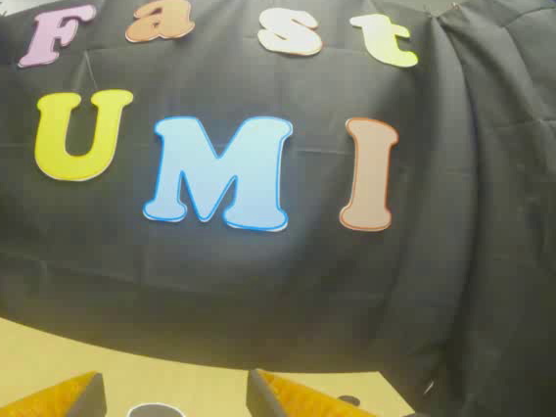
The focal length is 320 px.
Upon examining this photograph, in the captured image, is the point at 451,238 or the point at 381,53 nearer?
the point at 451,238

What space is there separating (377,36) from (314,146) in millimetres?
559

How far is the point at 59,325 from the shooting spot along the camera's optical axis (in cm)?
64.9

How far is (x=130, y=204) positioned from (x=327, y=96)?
62.0 centimetres

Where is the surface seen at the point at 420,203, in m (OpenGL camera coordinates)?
(0.392, 0.023, -0.792)

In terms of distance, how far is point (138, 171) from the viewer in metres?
0.74

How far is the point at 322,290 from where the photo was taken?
74.0cm

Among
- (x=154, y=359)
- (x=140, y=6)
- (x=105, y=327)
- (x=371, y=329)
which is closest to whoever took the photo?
(x=154, y=359)

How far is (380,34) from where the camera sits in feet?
2.89

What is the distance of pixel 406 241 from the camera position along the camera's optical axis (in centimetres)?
77.7

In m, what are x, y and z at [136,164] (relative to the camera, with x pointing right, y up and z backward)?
(-0.358, 0.134, -0.746)

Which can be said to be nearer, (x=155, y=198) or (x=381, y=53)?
(x=155, y=198)

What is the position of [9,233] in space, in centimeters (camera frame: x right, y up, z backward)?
(-75.6, -7.1, -65.5)

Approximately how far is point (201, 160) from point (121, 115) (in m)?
0.28

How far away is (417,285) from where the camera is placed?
76.6cm

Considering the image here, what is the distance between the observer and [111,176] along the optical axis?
734 millimetres

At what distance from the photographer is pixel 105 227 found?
2.326 ft

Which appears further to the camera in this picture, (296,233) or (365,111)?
(365,111)

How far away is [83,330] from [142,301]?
0.683 feet

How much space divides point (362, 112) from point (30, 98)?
3.278ft

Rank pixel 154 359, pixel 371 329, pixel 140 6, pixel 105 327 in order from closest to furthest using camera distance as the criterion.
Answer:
pixel 154 359 → pixel 105 327 → pixel 371 329 → pixel 140 6

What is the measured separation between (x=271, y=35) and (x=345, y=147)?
0.46 m

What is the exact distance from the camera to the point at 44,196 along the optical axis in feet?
2.27
